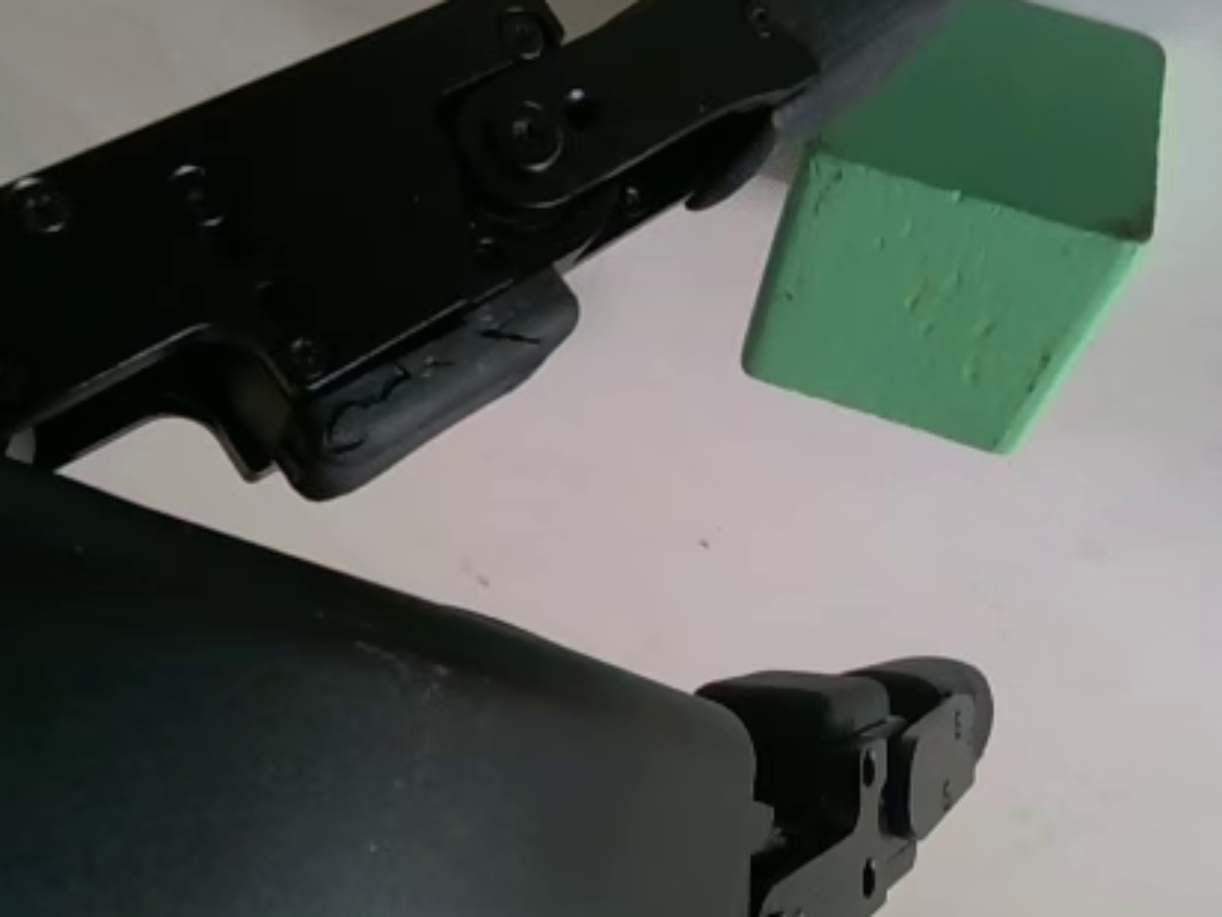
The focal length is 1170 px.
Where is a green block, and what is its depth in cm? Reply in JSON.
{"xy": [956, 221], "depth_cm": 15.8}
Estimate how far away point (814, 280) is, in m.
0.173
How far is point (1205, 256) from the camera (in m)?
0.206
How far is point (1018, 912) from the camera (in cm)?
49.5
